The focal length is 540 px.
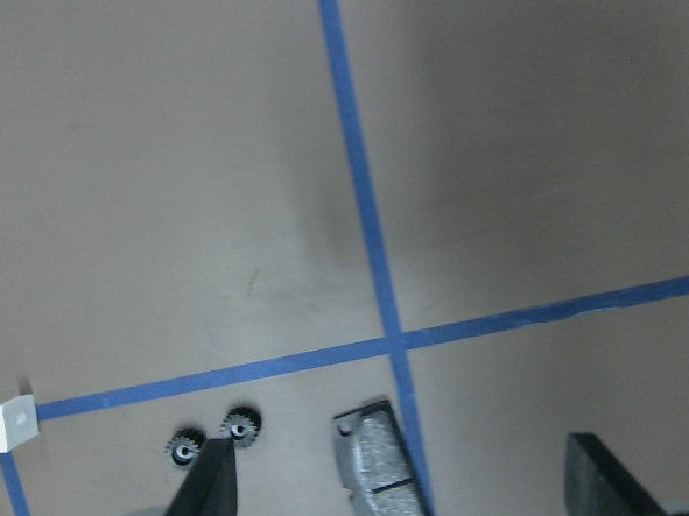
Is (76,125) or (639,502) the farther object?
(76,125)

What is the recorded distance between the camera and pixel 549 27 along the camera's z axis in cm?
26.7

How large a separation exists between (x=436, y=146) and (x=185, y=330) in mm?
171

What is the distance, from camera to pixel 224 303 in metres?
0.301

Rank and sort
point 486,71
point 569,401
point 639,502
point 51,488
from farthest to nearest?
point 51,488 → point 569,401 → point 486,71 → point 639,502

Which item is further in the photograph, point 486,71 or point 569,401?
point 569,401

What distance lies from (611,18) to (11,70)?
31.4cm

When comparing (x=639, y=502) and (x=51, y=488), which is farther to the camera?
(x=51, y=488)

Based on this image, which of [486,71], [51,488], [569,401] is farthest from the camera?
[51,488]

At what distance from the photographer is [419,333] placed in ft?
0.968

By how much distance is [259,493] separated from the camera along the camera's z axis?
31.5 cm

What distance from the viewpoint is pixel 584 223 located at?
11.02 inches

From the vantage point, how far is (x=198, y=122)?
0.289 m

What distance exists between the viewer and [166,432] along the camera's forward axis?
0.314 m

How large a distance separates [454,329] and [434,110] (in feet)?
0.383

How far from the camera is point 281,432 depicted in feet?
1.014

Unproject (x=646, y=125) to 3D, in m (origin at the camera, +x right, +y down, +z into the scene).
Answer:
(0.153, -0.067, 0.270)

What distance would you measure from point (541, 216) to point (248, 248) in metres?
0.157

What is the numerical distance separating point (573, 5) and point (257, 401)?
26.7 centimetres

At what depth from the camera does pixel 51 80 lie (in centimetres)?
29.2

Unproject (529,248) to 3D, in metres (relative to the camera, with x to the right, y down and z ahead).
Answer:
(0.098, -0.005, 0.284)

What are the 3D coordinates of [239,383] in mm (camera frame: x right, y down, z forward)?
(-59, 71, 307)

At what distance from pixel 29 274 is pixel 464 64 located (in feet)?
0.867
